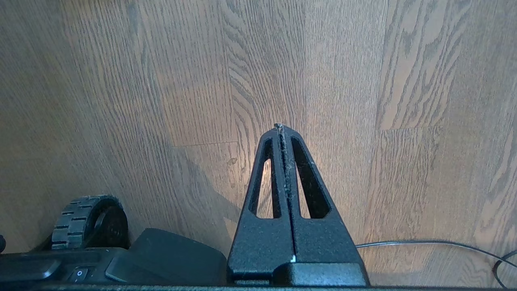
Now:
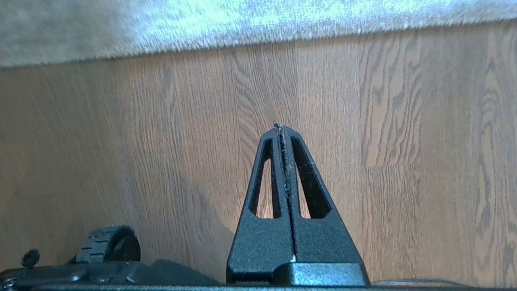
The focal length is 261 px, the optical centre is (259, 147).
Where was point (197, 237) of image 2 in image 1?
[188, 204]
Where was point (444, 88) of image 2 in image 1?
[495, 32]
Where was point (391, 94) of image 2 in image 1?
[424, 41]
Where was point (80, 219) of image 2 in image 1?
[54, 187]
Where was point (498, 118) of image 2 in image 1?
out of view
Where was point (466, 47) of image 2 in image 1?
out of view
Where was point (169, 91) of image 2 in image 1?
[137, 35]
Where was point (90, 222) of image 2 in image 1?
[67, 189]
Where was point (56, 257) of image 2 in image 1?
[38, 223]
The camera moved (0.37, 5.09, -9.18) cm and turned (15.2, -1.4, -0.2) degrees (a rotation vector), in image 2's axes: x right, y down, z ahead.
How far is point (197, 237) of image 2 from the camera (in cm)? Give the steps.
In image 1: (188, 204)
Lens distortion: small
Without the rotation = (188, 204) rotated by (-15.2, 1.4, 0.2) degrees = (188, 282)
Shift in y = 282 - 237 = 45 px
Pixels from centre = 282 - 147 = 135 px
Depth = (focal length * move down - pixels from centre * move ahead) / shift = (261 * 5.09 - 135 * (-9.18)) / 45 = (1328.49 - (-1239.3)) / 45 = 2567.79 / 45 = 57.1 cm
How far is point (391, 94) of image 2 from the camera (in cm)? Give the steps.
In image 1: (424, 41)
Lens distortion: small
Without the rotation = (424, 41) rotated by (-15.2, 1.4, 0.2) degrees = (422, 115)
Shift in x = 422 - 391 = 31 px
Pixels from centre = 422 - 259 = 163 px
Depth = (focal length * move right - pixels from centre * move ahead) / shift = (261 * 0.37 - 163 * (-9.18)) / 31 = (96.57 - (-1496.34)) / 31 = 1592.91 / 31 = 51.4 cm
